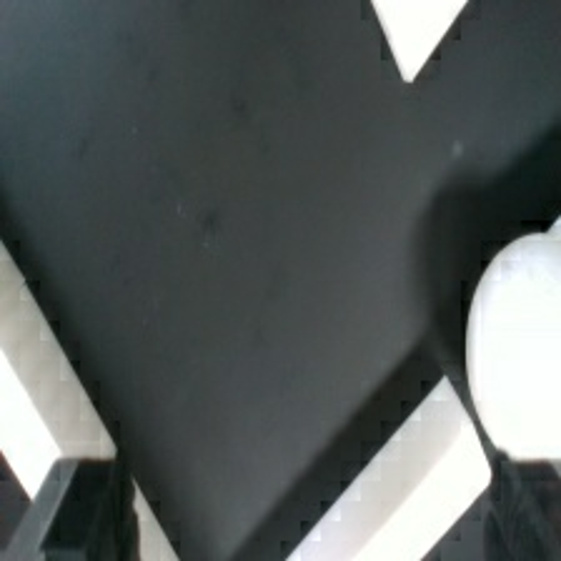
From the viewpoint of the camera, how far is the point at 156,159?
0.605ft

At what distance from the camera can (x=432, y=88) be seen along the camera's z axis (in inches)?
7.31

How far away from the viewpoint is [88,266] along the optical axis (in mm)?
191

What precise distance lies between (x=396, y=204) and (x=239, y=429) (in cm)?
10.4

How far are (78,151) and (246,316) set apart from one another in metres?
0.089

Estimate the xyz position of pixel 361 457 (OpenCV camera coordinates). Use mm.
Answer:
(42, 55, 214)

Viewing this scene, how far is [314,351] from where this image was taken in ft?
0.667

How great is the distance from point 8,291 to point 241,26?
12.6 cm

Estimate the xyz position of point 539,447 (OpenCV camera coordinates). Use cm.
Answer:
(10.8, 4.1, 16.7)

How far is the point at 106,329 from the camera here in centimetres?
19.6

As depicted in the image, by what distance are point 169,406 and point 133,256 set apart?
1.85 inches

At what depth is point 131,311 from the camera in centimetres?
19.5

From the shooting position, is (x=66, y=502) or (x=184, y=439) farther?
(x=184, y=439)

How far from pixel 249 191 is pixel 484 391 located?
11.8 cm

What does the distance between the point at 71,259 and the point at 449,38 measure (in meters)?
0.187

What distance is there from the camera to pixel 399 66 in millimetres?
182

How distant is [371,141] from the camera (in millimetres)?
188

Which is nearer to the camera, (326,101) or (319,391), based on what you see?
(326,101)

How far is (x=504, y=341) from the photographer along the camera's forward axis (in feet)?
0.560

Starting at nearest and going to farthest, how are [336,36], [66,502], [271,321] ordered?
[66,502] → [336,36] → [271,321]

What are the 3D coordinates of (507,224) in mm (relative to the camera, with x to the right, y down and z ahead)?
(111, -15, 198)

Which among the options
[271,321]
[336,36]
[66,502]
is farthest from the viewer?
[271,321]

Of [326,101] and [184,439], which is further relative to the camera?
[184,439]
